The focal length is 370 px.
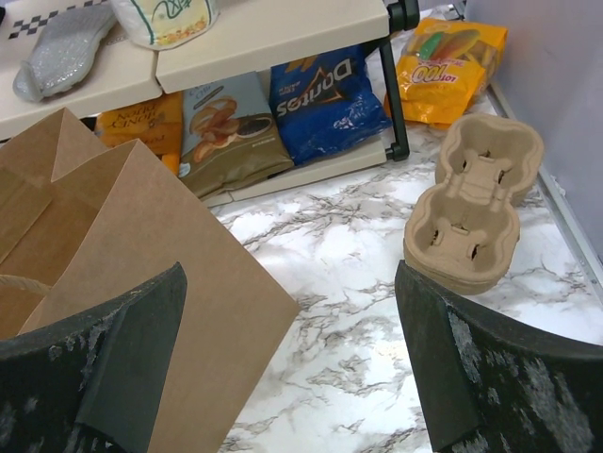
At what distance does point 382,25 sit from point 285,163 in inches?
8.51

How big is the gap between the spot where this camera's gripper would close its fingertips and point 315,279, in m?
0.334

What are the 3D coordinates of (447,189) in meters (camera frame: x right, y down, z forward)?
(0.159, -0.044, 0.410)

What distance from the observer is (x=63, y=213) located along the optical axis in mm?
279

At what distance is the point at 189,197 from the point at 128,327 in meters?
0.158

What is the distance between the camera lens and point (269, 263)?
19.76 inches

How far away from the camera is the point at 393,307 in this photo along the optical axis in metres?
0.444

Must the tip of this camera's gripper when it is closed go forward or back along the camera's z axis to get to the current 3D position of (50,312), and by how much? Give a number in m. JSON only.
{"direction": "forward", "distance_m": 0.024}

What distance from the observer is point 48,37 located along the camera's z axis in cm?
40.2

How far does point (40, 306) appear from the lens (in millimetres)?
169

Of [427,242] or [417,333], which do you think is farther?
[427,242]

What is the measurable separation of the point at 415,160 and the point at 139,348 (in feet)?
1.605

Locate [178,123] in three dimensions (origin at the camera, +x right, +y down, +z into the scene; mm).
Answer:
(-200, -168, 588)

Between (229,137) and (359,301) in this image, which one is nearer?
(359,301)

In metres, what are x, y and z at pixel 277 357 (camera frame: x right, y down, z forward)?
(-0.032, 0.154, 0.443)

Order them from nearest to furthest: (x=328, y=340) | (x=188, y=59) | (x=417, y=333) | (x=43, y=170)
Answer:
1. (x=417, y=333)
2. (x=43, y=170)
3. (x=188, y=59)
4. (x=328, y=340)

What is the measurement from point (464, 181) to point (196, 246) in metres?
0.299

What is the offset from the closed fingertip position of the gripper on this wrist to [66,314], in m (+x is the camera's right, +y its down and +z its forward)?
(-0.111, 0.023, 0.032)

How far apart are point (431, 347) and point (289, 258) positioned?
1.295 ft

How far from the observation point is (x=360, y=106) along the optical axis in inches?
18.62

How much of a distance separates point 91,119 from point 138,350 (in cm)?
64.4

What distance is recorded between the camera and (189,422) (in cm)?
33.8

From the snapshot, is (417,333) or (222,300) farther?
(222,300)

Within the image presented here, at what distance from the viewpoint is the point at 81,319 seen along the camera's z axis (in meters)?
0.094

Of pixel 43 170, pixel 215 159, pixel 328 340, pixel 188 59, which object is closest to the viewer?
pixel 43 170

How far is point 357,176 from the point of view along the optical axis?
0.537 m

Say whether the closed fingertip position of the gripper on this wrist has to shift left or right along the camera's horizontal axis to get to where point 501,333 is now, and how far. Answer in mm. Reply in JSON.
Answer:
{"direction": "right", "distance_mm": 49}
